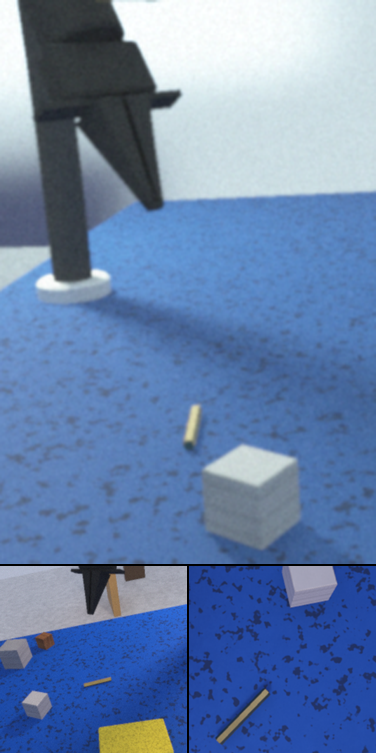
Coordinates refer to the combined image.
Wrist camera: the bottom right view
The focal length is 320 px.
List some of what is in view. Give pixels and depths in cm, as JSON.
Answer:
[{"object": "block", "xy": [308, 575], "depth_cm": 28.8}]

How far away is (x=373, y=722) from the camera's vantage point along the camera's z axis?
0.306 m

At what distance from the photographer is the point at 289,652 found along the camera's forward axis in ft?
1.026

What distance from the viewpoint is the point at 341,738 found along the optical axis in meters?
0.300

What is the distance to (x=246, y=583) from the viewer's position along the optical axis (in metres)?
0.324

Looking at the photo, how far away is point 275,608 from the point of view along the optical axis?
0.321 meters

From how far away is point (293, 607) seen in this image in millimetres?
322

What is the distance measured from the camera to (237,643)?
0.310m
